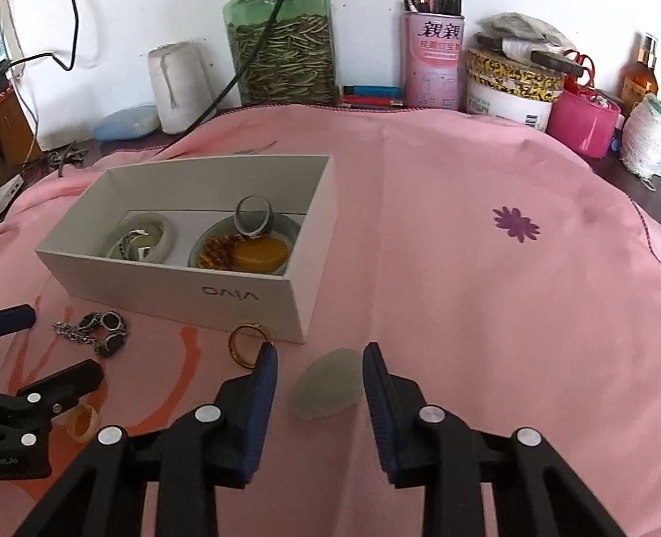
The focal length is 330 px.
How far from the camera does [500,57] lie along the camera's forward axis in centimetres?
23.1

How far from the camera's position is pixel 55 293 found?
18.5 cm

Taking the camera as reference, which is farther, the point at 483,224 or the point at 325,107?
the point at 325,107

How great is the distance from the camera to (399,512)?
0.10m

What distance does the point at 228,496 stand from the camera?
10.3 cm

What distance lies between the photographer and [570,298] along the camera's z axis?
0.15 m

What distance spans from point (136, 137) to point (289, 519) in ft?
1.54

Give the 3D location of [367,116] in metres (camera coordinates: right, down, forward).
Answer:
(0.036, -0.146, 0.290)

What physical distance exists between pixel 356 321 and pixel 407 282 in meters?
0.04

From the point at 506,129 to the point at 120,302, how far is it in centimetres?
33.8

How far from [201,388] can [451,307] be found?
0.13 metres

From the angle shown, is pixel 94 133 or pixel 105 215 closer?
pixel 105 215

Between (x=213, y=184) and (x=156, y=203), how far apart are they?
63 millimetres

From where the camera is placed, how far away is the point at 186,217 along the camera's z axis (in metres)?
0.22

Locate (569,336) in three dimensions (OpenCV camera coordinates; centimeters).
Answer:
(12.6, 3.5, 13.5)

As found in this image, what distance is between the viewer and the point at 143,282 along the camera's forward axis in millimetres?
139

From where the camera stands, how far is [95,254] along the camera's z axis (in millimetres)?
206

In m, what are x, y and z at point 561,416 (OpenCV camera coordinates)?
(0.106, 0.066, 0.110)

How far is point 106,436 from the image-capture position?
0.06 meters

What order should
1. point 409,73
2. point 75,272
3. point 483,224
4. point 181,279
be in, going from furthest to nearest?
point 409,73 > point 483,224 > point 75,272 > point 181,279

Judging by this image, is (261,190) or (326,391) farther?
(261,190)

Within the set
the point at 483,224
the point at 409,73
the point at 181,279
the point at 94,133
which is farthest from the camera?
the point at 94,133

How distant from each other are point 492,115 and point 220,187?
10.36 inches
